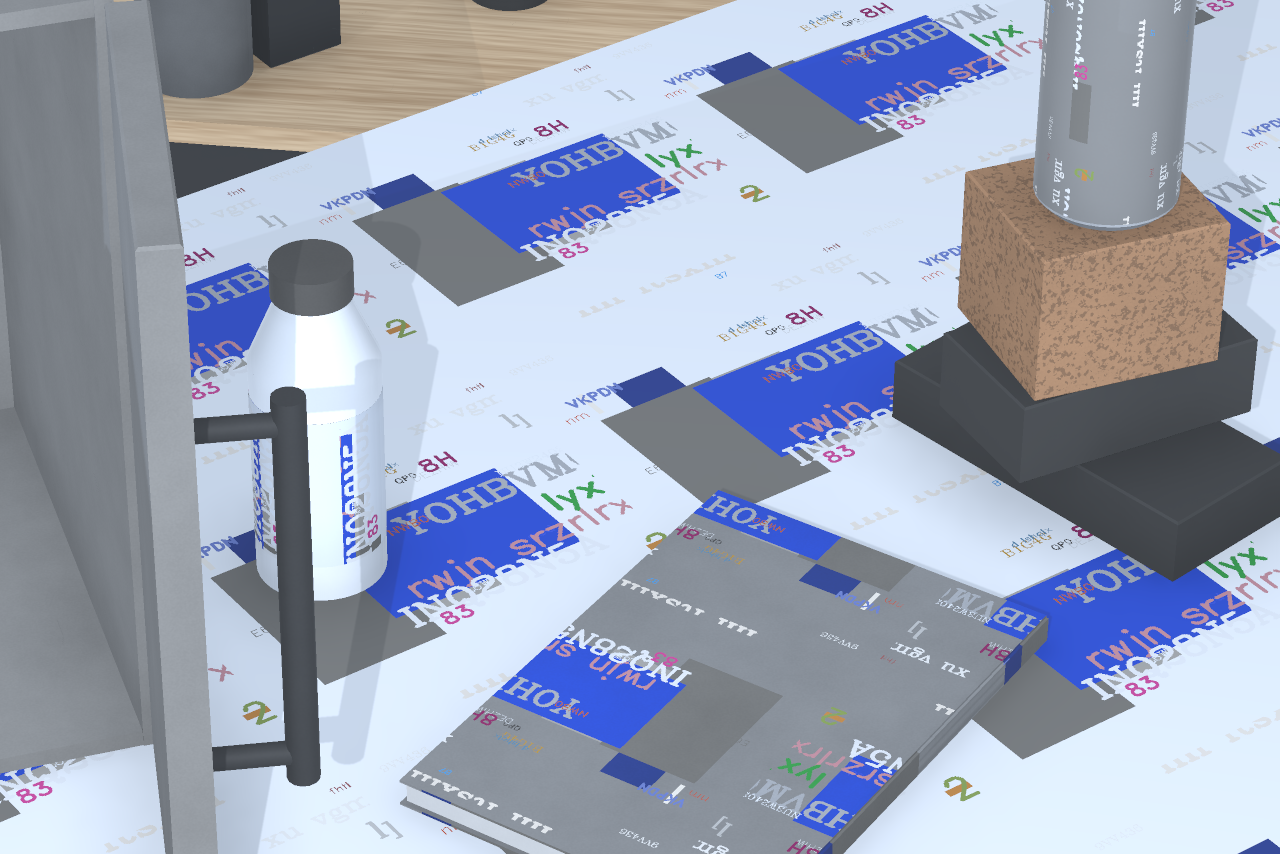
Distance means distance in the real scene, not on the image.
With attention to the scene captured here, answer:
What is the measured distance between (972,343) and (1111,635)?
0.408 ft

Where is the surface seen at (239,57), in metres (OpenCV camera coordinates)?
(-0.241, -0.222, 2.773)

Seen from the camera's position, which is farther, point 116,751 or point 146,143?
point 116,751

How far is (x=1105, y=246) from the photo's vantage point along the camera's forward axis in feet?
5.411

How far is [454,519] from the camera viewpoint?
5.632 ft

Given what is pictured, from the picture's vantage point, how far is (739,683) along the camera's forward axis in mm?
1619

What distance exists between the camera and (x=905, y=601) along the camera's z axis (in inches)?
65.33

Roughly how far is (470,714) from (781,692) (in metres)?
0.110

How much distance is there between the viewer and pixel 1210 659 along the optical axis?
5.416 feet

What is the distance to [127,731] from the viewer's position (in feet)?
5.253

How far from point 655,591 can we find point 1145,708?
18.1 centimetres

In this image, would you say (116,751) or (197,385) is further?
(197,385)

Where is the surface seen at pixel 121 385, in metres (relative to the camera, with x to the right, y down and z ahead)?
(-0.171, -0.014, 1.518)

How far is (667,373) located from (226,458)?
0.178 metres

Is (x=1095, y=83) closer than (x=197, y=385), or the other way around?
(x=1095, y=83)

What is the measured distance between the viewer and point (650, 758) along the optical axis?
1584mm

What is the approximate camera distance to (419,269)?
1.857 meters
